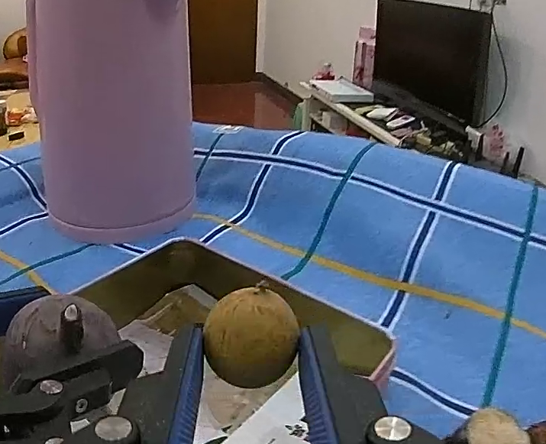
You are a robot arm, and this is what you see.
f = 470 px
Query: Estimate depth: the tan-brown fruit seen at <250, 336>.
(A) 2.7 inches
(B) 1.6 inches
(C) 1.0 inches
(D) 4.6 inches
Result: D
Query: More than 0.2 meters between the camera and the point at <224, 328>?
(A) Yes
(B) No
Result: B
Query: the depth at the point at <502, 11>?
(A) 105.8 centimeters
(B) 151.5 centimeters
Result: B
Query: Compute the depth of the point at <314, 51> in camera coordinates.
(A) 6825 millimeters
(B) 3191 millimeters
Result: B
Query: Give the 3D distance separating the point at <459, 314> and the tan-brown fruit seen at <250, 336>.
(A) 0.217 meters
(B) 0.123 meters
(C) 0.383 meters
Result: A
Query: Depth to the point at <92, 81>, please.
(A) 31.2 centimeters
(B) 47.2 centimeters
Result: A
